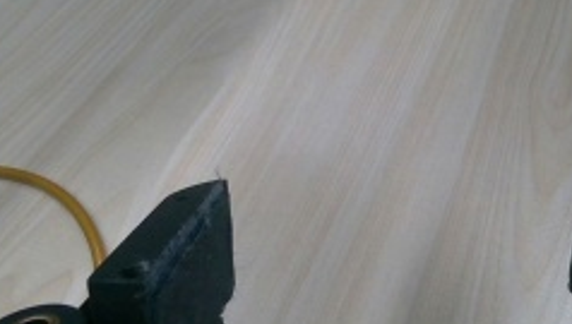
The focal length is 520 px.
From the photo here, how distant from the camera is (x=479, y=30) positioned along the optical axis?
26.8 centimetres

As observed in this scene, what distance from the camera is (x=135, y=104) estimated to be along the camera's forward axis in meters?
0.269

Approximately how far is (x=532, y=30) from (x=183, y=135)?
0.186 m

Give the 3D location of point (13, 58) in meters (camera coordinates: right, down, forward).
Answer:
(-0.144, -0.055, 0.303)

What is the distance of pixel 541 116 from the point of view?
0.750 ft

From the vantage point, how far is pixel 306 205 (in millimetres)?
219

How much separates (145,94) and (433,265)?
0.165 metres

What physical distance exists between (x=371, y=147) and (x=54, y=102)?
16.0 centimetres

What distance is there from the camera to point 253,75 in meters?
0.270

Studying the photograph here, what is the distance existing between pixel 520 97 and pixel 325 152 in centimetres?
9.7

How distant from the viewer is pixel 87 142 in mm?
258

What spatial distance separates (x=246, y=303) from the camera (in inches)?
7.74

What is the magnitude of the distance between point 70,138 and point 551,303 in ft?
0.730

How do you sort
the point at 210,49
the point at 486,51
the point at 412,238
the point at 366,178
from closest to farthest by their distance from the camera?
the point at 412,238 < the point at 366,178 < the point at 486,51 < the point at 210,49

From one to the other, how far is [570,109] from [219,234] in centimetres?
20.0

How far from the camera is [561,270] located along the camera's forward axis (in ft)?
0.603

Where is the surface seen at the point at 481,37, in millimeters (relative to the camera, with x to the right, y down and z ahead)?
(103, -66, 265)

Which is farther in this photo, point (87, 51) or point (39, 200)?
point (87, 51)

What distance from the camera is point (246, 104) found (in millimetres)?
258

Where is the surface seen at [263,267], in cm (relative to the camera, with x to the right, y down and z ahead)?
(-0.8, 4.1, 20.5)

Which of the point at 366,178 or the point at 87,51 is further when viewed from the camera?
the point at 87,51

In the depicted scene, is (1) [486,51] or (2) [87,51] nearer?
(1) [486,51]

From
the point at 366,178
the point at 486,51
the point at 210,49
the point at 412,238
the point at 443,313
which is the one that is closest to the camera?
the point at 443,313
